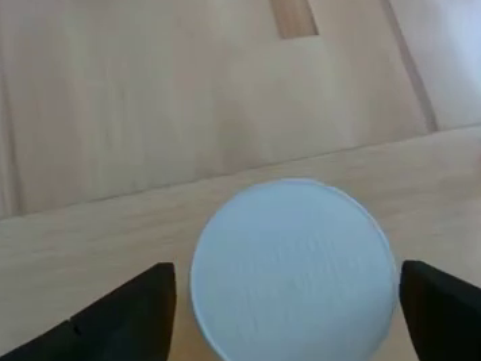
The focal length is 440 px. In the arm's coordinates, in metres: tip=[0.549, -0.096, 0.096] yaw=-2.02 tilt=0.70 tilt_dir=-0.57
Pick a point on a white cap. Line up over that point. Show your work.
White cap: pixel (293, 283)
Where the gripper would land: (298, 285)
Error right in the picture ≈ -0.003 m
Error up in the picture ≈ -0.001 m
Picture right, in the arm's axes = (cos(yaw), sin(yaw)) = (cos(-2.02), sin(-2.02)) = (-0.434, -0.901)
Picture up, in the arm's axes = (-sin(yaw), cos(yaw)) = (0.901, -0.434)
Move = error right × picture right + error up × picture up = -0.003 × (-0.434, -0.901) + (-0.001) × (0.901, -0.434) = (0.000, 0.003) m
New position = tip + move = (0.549, -0.096) + (0.000, 0.003) = (0.549, -0.093) m
Length of the move = √(0.000² + 0.003²) = 0.003 m
Lined up already (within 0.02 m)? 0.003 < 0.02, so yes
